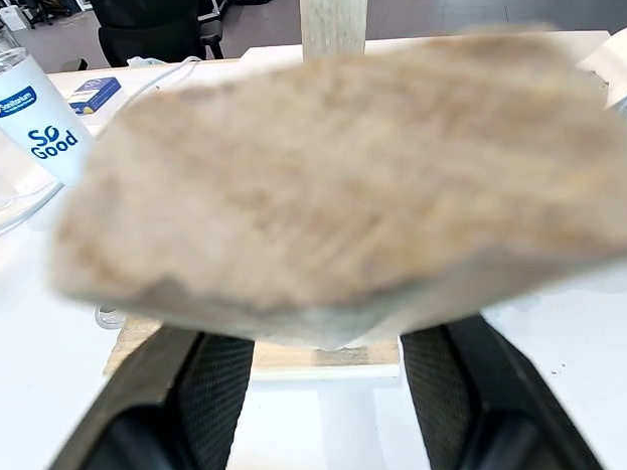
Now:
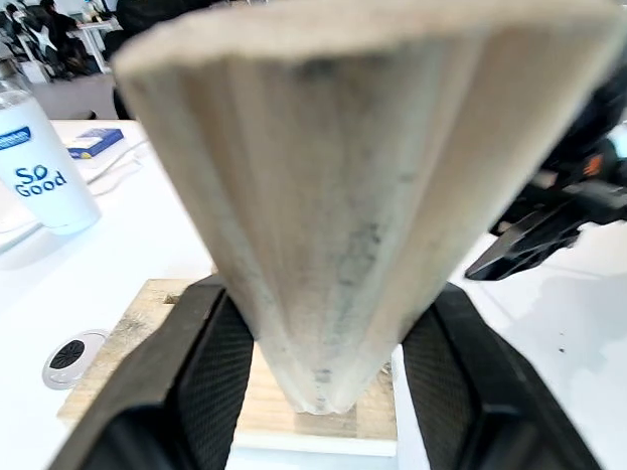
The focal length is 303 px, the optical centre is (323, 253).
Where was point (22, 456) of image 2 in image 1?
[90, 384]
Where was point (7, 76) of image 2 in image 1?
[2, 37]
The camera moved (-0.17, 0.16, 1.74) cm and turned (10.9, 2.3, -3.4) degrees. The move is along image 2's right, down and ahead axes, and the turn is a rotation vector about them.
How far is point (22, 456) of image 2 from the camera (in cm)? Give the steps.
Same point in image 1: (90, 384)
Lens distortion: too large to triangulate
Depth ≈ 21.3 cm
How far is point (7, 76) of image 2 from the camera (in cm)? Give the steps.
Same point in image 1: (2, 37)
Lens distortion: too large to triangulate
Depth ≈ 33.0 cm
